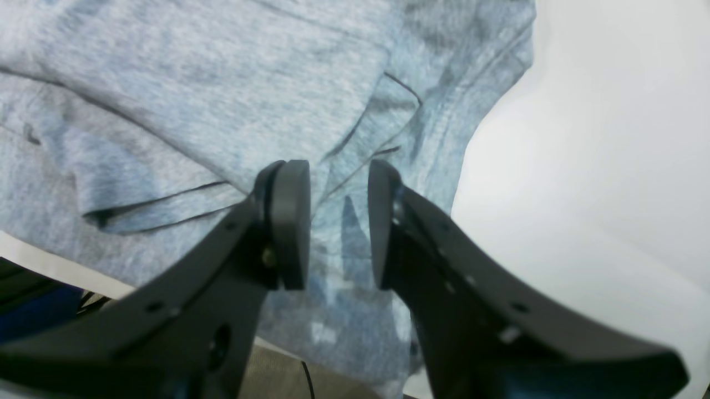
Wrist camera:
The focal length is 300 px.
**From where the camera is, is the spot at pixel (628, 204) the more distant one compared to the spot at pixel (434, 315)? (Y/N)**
Y

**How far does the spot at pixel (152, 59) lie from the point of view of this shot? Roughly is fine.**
15 centimetres

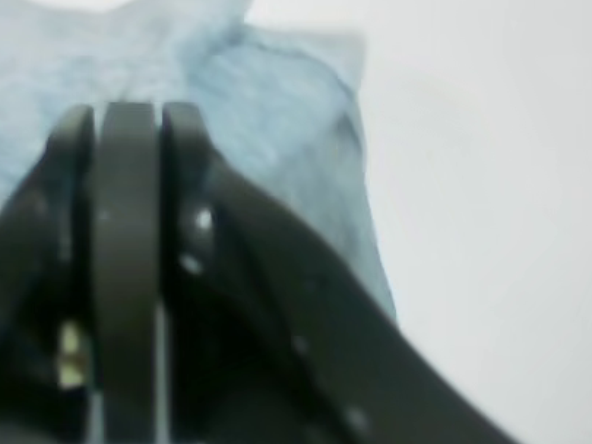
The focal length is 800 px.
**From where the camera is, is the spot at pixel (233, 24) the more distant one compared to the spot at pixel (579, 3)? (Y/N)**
N

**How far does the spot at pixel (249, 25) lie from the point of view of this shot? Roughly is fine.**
23 centimetres

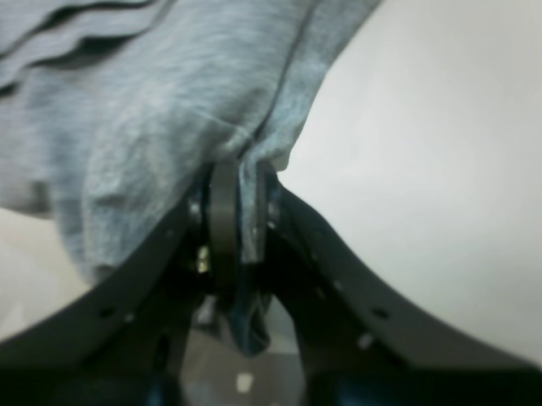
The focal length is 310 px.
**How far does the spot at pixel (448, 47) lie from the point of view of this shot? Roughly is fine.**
11 centimetres

